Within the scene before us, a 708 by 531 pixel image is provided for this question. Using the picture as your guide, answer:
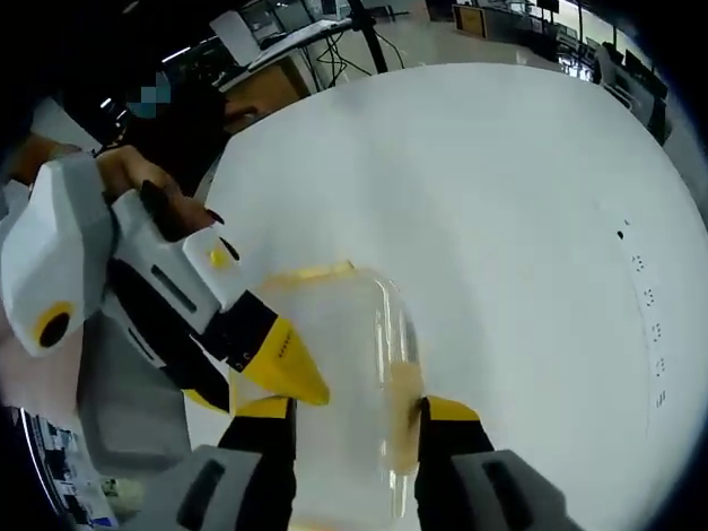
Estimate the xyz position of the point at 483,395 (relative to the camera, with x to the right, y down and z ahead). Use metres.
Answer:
(0.100, 0.098, 0.143)

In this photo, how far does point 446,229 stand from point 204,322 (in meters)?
0.203

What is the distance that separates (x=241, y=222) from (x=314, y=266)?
153 mm

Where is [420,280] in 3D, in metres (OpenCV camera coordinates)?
(0.057, 0.013, 0.197)

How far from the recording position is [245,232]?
0.293 m

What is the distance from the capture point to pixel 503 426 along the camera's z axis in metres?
0.126

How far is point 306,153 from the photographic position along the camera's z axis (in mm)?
325

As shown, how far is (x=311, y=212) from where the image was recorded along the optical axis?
10.50 inches

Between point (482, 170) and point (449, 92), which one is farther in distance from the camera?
point (449, 92)

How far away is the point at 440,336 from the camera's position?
0.173 meters

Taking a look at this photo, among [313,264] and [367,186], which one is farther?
[367,186]

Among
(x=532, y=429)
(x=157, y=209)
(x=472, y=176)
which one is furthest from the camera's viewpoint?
(x=472, y=176)

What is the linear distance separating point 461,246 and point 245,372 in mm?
191

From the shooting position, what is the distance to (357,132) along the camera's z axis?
1.022 ft

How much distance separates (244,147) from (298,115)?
129mm

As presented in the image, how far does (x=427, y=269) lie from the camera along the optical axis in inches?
7.84

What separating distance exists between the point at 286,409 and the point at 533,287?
204 mm

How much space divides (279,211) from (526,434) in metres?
0.351

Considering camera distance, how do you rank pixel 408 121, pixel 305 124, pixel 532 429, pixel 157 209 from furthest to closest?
pixel 305 124 → pixel 408 121 → pixel 532 429 → pixel 157 209

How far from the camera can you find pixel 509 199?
0.201 m

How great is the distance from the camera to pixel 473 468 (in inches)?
1.61

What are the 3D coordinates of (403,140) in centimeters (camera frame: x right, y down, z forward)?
(6.4, -16.5, 27.7)

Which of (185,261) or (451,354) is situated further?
(451,354)
